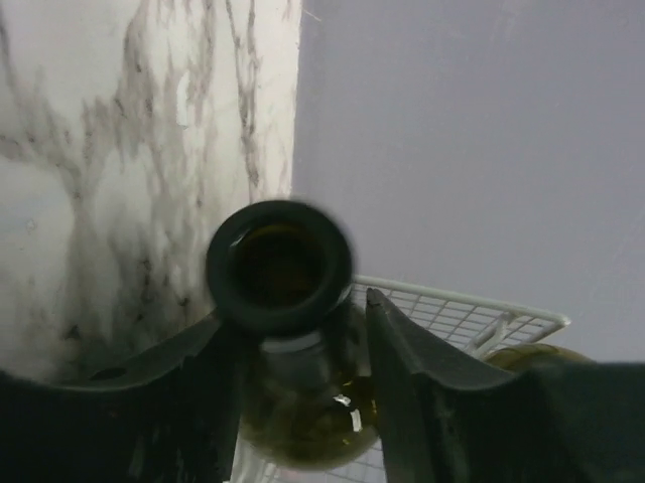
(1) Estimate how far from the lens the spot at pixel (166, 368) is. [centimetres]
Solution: The spot at pixel (166, 368) sits about 7.5 centimetres away.
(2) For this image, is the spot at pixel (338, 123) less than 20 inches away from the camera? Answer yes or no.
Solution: Yes
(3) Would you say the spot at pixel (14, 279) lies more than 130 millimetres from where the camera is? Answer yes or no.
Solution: No
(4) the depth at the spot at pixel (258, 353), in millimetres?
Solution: It's roughly 95 millimetres from the lens.
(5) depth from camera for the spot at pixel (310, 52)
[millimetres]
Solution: The spot at pixel (310, 52) sits about 239 millimetres away.
